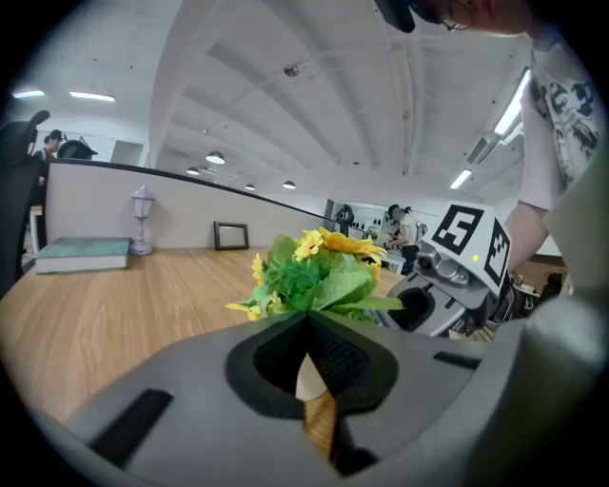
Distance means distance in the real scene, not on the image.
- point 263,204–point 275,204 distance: 0.086m
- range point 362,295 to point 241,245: 0.567m
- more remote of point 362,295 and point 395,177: point 395,177
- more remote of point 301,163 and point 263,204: point 301,163
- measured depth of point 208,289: 0.245m
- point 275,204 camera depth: 0.752m
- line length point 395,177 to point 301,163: 3.607m
